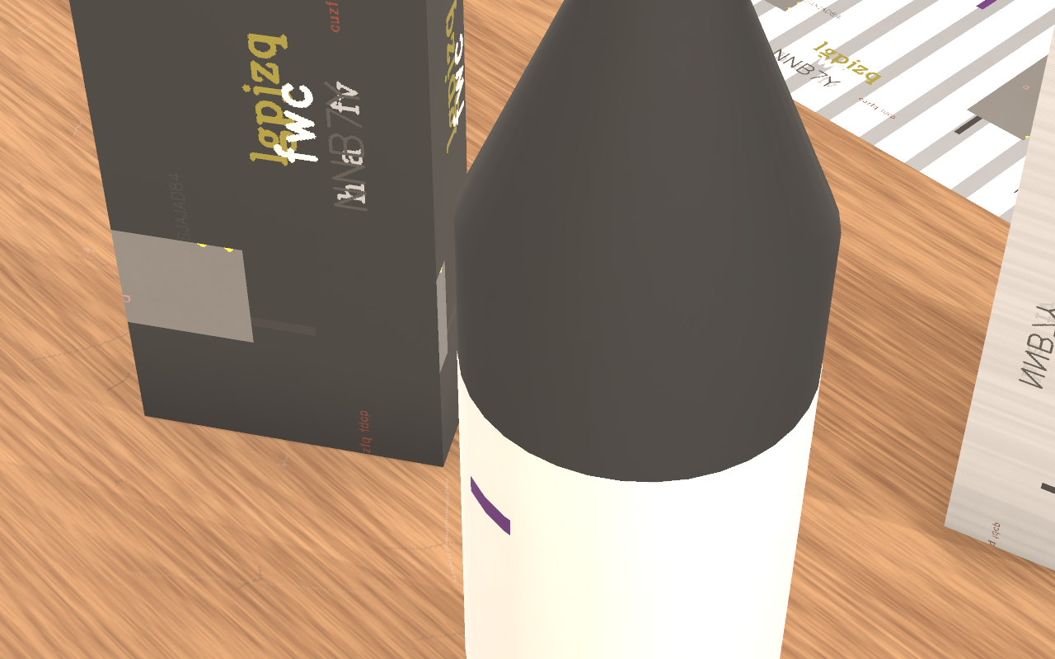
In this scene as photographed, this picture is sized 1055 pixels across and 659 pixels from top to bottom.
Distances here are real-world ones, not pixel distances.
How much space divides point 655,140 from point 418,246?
0.19m

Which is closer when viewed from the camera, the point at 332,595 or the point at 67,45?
the point at 332,595

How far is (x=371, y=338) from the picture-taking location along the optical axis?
56.6 centimetres

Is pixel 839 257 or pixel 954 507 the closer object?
pixel 954 507

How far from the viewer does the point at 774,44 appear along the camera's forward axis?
6.119 ft

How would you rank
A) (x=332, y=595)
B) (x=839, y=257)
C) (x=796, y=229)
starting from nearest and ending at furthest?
(x=796, y=229) → (x=332, y=595) → (x=839, y=257)

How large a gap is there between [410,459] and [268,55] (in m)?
0.14

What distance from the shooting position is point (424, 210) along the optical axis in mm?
529

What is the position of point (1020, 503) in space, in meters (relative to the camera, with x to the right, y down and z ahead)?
(0.138, 0.049, 0.559)

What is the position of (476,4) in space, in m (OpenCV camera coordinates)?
(-0.020, -0.126, 0.776)

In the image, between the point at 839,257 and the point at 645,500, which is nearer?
the point at 645,500

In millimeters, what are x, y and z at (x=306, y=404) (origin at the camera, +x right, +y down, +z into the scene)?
(-65, 22, 591)

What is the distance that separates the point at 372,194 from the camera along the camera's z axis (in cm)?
52.9

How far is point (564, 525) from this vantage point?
1.325 feet

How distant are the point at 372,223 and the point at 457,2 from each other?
6.4cm

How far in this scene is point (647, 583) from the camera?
1.348 feet

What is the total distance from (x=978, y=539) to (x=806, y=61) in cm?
131.3

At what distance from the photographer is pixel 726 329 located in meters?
0.37

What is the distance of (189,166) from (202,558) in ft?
0.38

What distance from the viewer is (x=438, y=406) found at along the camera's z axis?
57.9cm

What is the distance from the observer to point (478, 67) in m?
0.75

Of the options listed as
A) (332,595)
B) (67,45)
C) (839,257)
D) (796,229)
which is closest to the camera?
(796,229)

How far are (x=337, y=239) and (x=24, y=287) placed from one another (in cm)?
16.0
